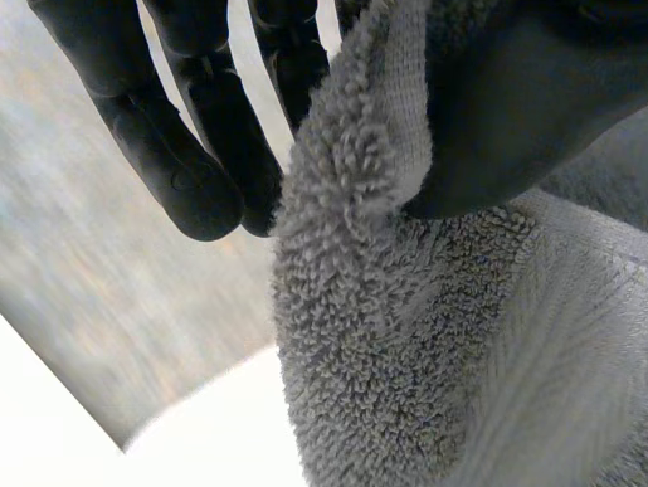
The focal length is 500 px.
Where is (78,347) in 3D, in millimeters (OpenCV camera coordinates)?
(-298, 127, 613)

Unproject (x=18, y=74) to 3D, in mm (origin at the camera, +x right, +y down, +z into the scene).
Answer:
(-320, -177, 527)

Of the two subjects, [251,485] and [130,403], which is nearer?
[251,485]

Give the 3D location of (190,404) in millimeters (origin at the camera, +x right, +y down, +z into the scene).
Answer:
(-168, 204, 634)

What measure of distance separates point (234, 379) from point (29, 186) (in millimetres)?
326

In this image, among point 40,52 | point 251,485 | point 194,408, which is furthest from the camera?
point 194,408

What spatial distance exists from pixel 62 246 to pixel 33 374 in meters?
0.15

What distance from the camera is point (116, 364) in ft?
2.06

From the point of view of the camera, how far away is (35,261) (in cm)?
57.8

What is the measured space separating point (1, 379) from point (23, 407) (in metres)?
0.04

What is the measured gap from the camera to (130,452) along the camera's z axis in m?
0.61

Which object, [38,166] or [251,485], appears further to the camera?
[38,166]

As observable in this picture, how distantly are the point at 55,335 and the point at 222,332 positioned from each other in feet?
0.64

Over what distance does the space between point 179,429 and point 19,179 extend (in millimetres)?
337

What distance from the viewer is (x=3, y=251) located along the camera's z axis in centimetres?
56.9

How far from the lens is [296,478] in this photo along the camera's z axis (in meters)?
0.41

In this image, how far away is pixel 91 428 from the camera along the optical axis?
1.984ft

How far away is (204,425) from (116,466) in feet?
0.42

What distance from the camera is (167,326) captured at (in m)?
0.63

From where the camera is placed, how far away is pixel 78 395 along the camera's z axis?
62.5 centimetres

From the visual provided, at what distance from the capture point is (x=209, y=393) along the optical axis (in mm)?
634

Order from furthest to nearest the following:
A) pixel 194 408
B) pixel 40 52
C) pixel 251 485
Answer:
pixel 194 408, pixel 40 52, pixel 251 485

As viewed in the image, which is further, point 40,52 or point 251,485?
point 40,52
